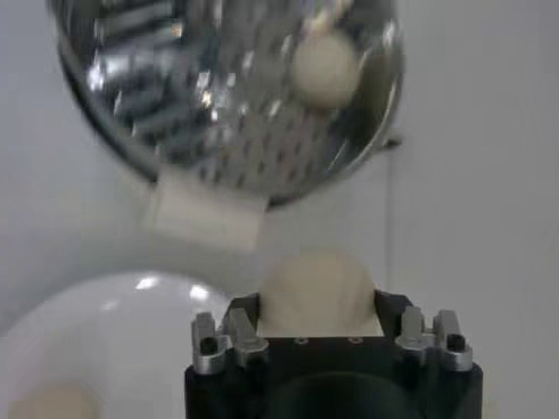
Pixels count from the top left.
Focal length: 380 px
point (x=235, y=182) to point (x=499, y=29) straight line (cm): 69.1
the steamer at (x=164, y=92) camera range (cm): 33.8
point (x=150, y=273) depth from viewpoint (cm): 43.0
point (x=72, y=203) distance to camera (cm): 43.1
